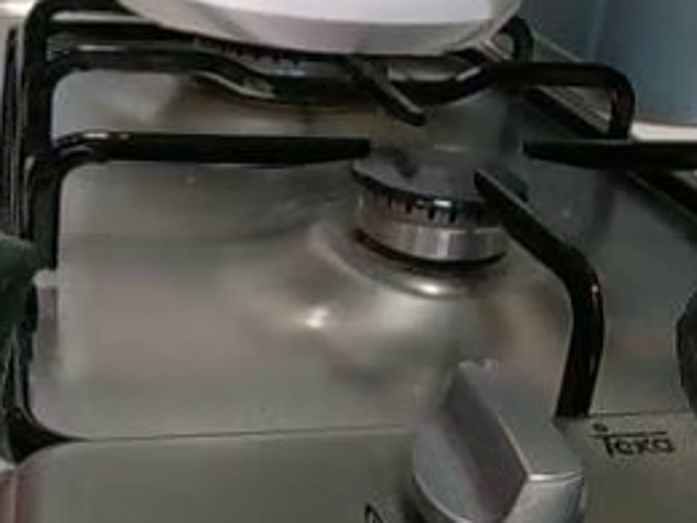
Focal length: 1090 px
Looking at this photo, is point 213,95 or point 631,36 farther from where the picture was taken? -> point 631,36
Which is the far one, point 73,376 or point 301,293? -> point 301,293
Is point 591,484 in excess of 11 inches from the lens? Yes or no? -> no
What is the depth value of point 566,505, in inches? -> approximately 7.4 inches
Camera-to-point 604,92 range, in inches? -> approximately 19.4 inches
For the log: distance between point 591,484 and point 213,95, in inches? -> approximately 11.2 inches
